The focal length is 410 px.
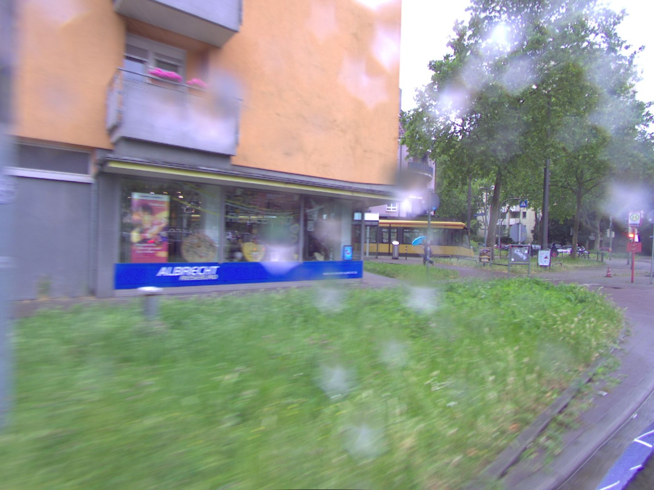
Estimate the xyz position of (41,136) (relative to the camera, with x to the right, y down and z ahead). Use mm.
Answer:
(-5605, -2052, 7860)

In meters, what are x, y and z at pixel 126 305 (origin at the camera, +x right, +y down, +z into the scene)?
(-3.84, 1.11, 7.75)

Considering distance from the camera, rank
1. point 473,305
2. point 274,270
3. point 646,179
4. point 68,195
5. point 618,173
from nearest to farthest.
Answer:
point 473,305 → point 68,195 → point 274,270 → point 646,179 → point 618,173

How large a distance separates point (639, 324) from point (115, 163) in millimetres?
10521

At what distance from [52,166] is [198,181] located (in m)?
2.93

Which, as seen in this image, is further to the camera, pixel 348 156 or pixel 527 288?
pixel 348 156

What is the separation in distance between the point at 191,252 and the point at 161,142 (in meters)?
2.64

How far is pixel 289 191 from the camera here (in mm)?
11197

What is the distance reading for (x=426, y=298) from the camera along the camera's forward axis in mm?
8276

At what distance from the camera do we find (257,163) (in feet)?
35.4

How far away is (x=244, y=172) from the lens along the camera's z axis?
9.41 m

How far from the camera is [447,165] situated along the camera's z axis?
2353 cm

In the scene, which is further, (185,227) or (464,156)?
(464,156)

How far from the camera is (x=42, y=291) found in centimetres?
799

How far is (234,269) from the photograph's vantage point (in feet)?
33.7

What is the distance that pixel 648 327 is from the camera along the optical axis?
7578 mm

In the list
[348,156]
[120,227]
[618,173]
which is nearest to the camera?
[120,227]

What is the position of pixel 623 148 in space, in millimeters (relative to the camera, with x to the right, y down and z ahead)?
(24301, -7620, 33542)

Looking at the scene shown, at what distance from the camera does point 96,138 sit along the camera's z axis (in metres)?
8.45

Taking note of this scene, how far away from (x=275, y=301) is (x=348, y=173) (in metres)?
6.64

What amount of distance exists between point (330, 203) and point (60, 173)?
826cm

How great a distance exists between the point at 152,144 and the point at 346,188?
510cm

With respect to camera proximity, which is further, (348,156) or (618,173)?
(618,173)
